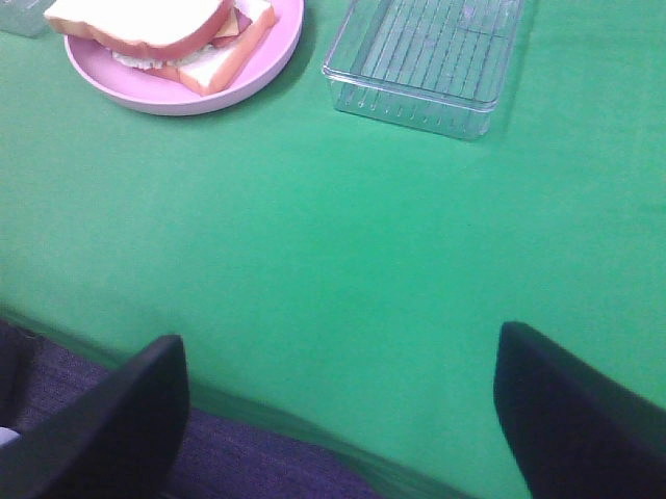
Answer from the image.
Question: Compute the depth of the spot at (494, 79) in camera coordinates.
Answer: 0.435m

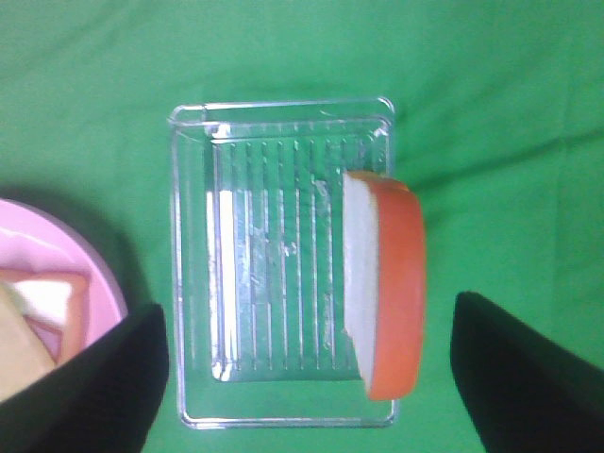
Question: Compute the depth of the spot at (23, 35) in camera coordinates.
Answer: 0.330m

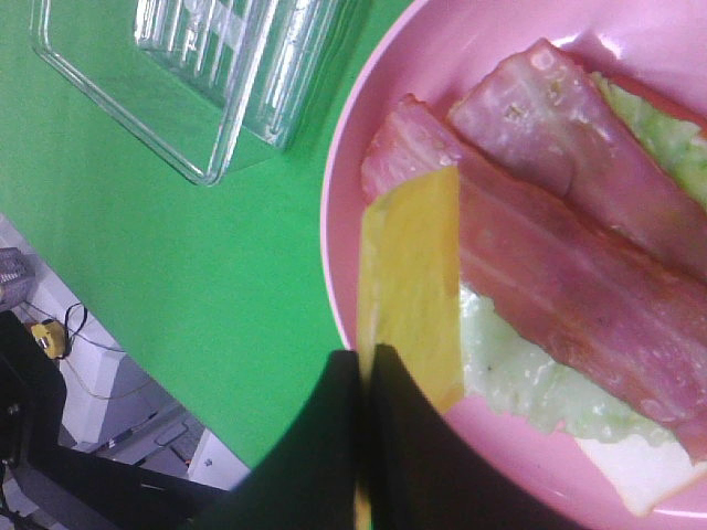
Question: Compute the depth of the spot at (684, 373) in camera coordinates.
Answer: 0.151m

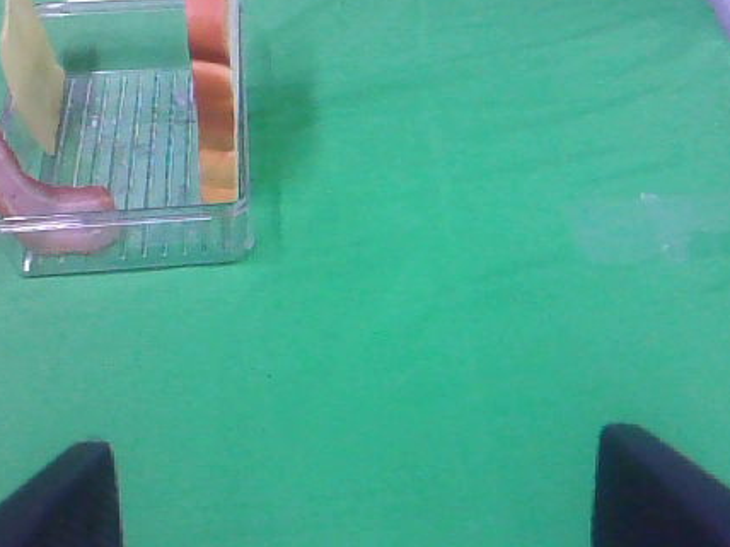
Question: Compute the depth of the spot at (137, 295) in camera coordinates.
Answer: 0.446m

